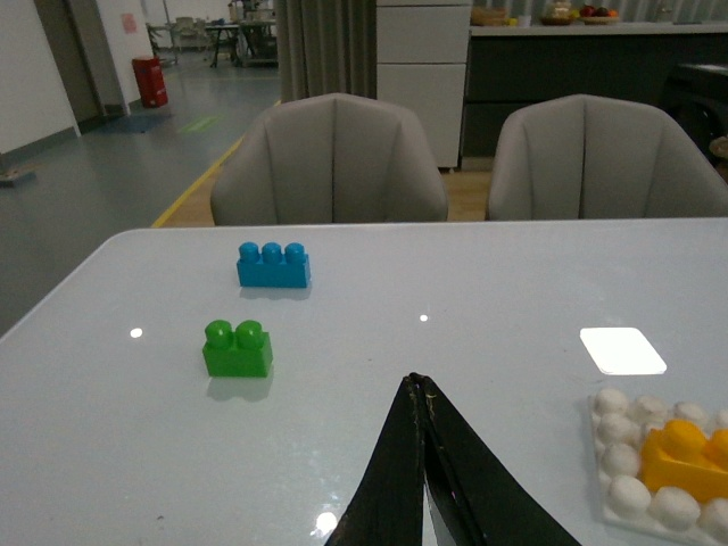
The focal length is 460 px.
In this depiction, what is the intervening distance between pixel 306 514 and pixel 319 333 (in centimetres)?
23.1

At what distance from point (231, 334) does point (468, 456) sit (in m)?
0.430

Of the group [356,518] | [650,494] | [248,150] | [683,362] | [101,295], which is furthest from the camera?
[248,150]

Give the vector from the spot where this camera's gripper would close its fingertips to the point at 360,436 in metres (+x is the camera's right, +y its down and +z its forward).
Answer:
(-0.013, 0.124, 0.320)

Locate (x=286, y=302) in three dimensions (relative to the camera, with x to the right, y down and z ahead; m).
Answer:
(-0.105, 0.030, 0.613)

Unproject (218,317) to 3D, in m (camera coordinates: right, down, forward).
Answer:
(-0.187, 0.050, 0.585)

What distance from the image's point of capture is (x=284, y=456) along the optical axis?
0.404 m

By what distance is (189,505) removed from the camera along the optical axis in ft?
1.202

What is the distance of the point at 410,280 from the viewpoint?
2.160 feet

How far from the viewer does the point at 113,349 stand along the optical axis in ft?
1.766

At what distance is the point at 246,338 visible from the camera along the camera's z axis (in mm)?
463

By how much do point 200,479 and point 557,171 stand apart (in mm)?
893

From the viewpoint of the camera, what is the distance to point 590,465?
0.386 meters

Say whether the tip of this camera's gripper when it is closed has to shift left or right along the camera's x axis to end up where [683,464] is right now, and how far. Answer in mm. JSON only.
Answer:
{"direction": "right", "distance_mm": 226}

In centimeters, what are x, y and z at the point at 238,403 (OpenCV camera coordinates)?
(-12.8, 12.5, 45.9)

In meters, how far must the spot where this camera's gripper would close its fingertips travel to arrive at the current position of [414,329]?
0.465

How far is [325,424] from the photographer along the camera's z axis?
17.11 inches

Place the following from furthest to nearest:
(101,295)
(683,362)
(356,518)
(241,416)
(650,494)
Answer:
(101,295)
(683,362)
(241,416)
(650,494)
(356,518)

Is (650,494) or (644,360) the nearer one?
(650,494)

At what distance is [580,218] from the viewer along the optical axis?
1005mm

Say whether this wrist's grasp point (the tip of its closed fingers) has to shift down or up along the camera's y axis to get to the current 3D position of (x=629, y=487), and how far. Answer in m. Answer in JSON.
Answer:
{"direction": "down", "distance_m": 0.136}

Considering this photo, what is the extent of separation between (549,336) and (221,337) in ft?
1.240

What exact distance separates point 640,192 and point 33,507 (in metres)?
1.107

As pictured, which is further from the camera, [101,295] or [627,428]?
[101,295]

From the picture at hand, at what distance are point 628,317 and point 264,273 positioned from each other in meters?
0.480

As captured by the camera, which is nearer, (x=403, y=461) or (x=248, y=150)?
(x=403, y=461)

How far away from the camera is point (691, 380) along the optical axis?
18.65 inches
